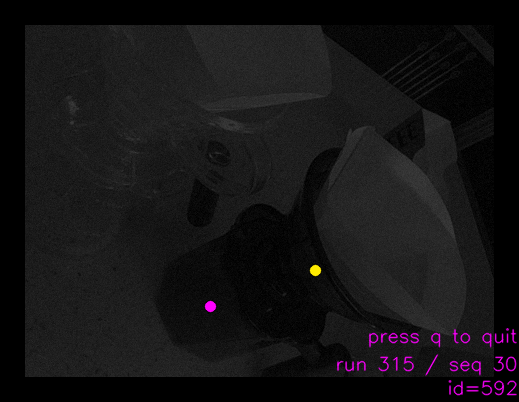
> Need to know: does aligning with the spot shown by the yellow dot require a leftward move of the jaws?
No
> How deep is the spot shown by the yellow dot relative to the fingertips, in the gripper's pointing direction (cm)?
9.3
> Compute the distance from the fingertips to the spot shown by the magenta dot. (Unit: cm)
17.3
